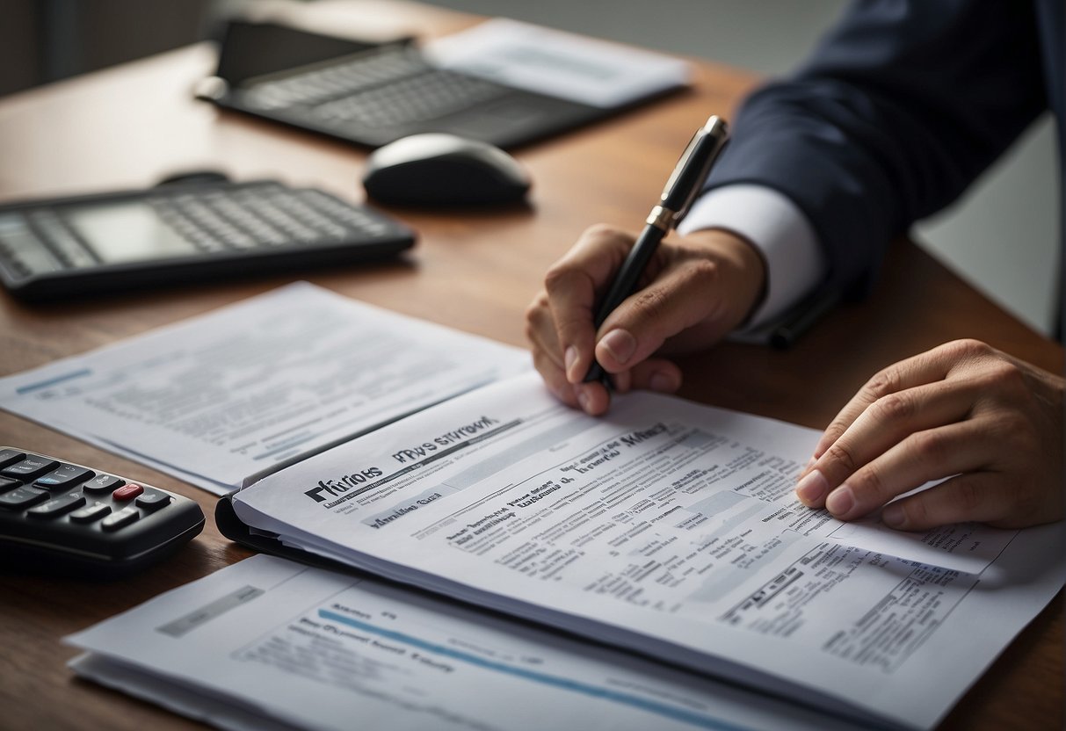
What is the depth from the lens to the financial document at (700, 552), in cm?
50.7
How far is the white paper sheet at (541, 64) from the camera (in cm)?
142.5
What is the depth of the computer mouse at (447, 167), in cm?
101.5
